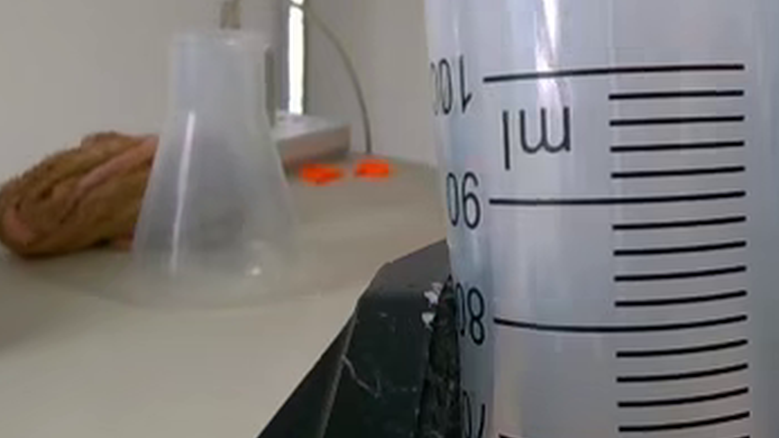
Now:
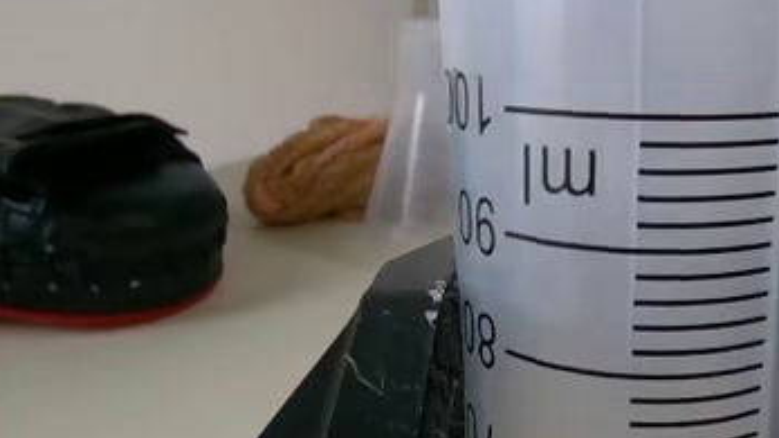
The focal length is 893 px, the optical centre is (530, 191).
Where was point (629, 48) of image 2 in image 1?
moved
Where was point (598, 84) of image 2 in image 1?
moved
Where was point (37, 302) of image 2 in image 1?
out of view
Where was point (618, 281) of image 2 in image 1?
moved
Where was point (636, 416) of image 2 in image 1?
moved
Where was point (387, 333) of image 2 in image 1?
on the gripper
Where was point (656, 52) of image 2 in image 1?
moved
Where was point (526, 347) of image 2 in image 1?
moved
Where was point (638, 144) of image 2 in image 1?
moved
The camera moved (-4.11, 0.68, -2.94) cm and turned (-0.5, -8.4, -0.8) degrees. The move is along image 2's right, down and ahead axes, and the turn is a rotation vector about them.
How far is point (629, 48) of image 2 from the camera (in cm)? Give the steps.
Match in image 1: it moved, so can't triangulate
Depth by eye ≈ 6.6 cm
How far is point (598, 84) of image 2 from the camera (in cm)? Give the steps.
Match in image 1: it moved, so can't triangulate
Depth by eye ≈ 6.7 cm
